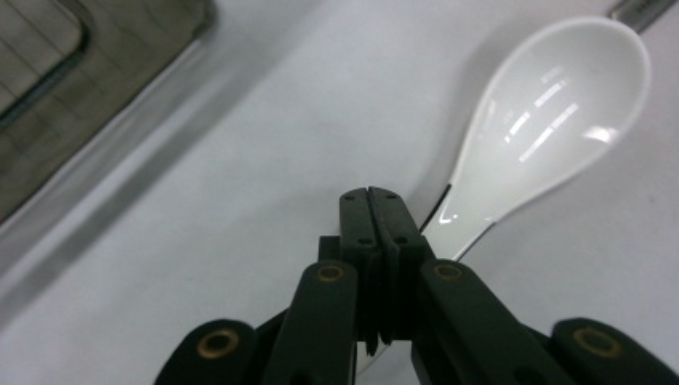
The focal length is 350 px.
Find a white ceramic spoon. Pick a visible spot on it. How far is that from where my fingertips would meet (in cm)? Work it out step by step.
Where the fingertips would meet: at (369, 215), depth ≈ 11.4 cm
White ceramic spoon: at (564, 95), depth ≈ 10.6 cm
Ahead = object depth - fingertip depth = 10.6 - 11.4 = -0.8 cm
Right of the fingertips ≈ 6.0 cm
Down from the fingertips ≈ -3.7 cm
Distance = √(ahead² + right² + down²) = √((-0.8)² + 6.0² + (-3.7)²) = 7.1 cm
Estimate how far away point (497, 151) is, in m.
0.120
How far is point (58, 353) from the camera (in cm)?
11.0
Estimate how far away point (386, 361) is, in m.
0.104
